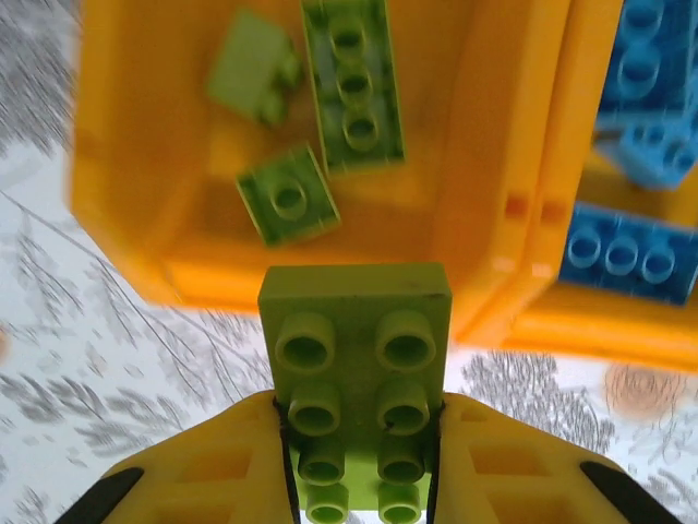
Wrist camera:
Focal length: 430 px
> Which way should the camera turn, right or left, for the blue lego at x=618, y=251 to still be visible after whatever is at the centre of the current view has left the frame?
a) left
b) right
b
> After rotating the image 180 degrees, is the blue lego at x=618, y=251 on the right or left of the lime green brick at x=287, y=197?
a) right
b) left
b
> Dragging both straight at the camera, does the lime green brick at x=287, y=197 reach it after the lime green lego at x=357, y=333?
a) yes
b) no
a
